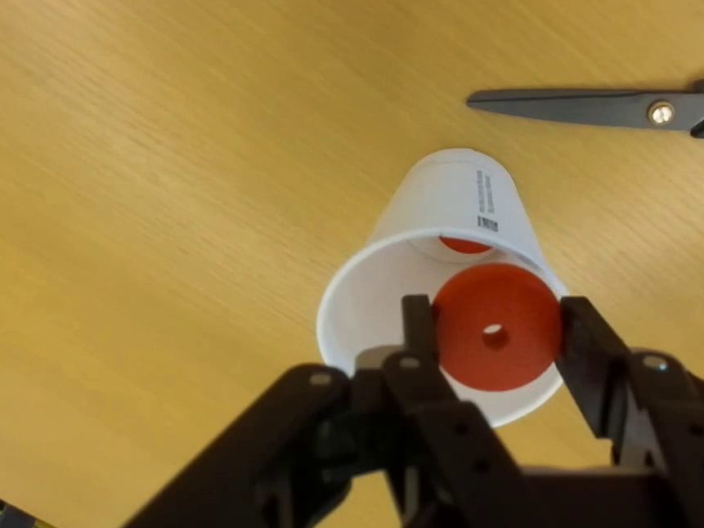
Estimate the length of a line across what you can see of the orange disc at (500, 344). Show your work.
Real size ~ 3.6 cm
Edge pixels: (490, 264), (506, 390)
Size in the image = sqrt((506 - 490)**2 + (390 - 264)**2) = 127 px
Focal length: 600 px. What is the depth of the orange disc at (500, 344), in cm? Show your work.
Depth = focal length * real size / size in the image = 600 * 3.6 / 127 = 17.0 cm
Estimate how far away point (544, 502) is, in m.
0.088
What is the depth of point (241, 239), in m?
0.330
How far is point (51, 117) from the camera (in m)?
0.309
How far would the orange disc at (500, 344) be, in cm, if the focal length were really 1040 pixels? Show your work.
Depth = focal length * real size / size in the image = 1040 * 3.6 / 127 = 29.5 cm
